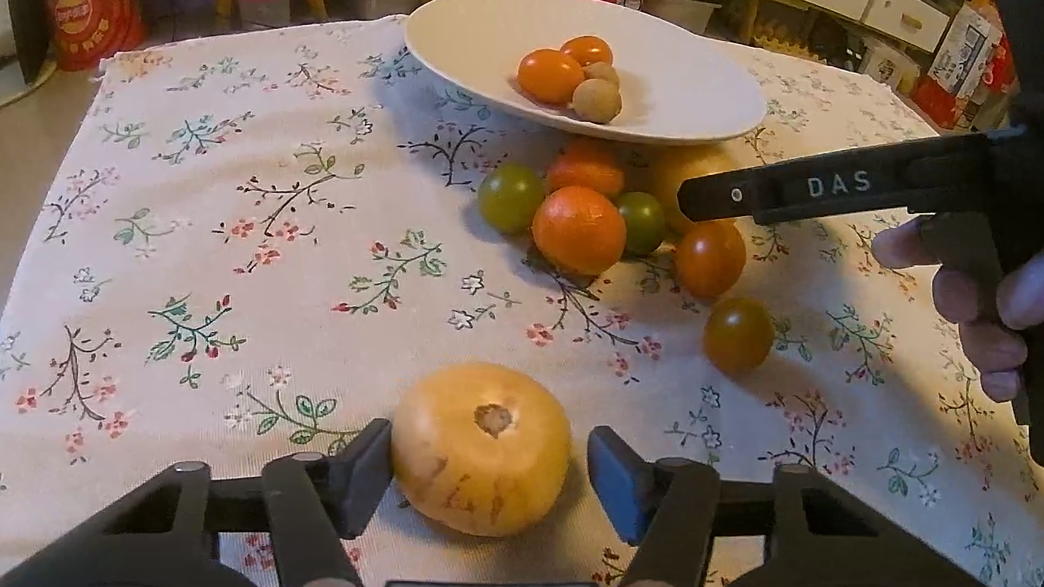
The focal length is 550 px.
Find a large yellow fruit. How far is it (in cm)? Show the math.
Position in the image: (480, 437)
Endpoints: (392, 444), (569, 454)
Size in pixels = √((569 - 392)² + (454 - 444)²) = 177 px
Physical size ≈ 4.6 cm
Depth = focal length · physical size / size in pixels = 550 · 4.6 / 177 = 14.3 cm
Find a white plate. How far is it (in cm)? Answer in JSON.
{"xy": [684, 93], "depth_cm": 30.3}
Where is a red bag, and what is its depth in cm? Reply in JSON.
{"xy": [94, 17], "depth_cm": 80.6}
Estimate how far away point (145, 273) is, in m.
0.191
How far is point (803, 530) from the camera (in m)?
0.065
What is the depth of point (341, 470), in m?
0.104
